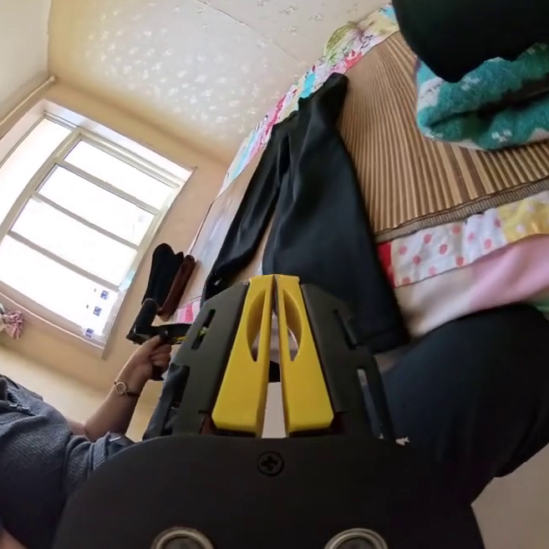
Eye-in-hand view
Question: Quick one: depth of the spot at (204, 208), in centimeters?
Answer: 182 cm

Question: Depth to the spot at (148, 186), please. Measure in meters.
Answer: 1.82 m

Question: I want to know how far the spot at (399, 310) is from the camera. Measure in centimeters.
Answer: 17 cm

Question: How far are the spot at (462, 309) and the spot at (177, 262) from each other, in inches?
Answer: 39 in

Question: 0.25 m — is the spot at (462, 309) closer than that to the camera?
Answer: Yes

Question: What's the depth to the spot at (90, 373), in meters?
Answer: 1.20 m

